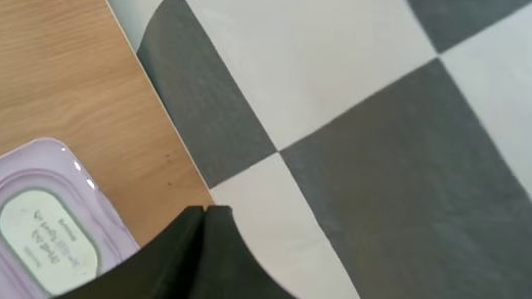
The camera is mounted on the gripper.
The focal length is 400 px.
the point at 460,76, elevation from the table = 22.8 centimetres
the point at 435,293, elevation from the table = 15.1 centimetres
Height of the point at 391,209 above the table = 15.1 centimetres
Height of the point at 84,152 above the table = 0.0 centimetres
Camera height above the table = 30.2 centimetres
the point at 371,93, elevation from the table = 17.8 centimetres
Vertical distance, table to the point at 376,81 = 18.5 centimetres
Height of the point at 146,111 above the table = 0.0 centimetres
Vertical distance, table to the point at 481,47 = 24.2 centimetres
